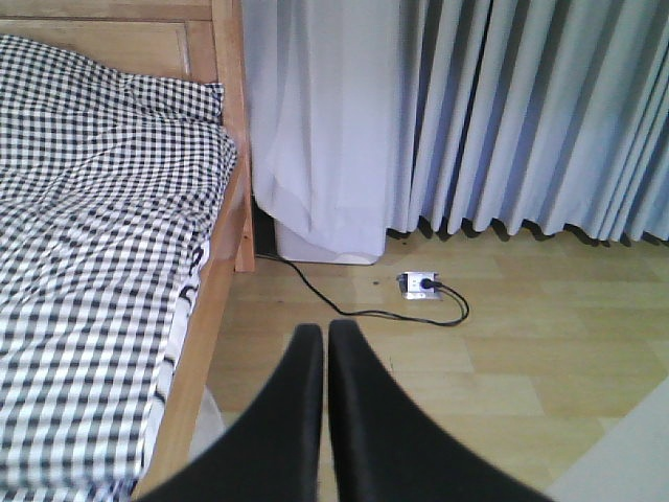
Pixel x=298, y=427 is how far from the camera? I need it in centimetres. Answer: 7.6 centimetres
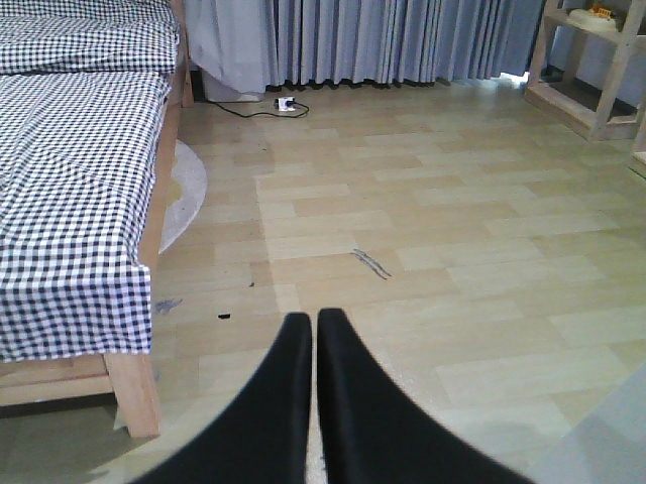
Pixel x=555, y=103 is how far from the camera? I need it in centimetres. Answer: 283.3 centimetres
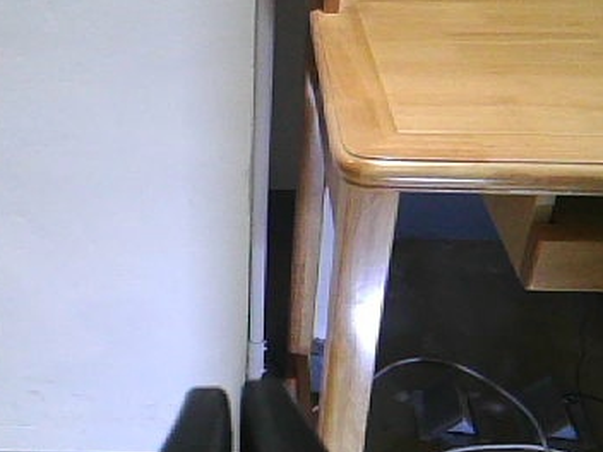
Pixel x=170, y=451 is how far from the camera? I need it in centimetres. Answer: 9.6 centimetres
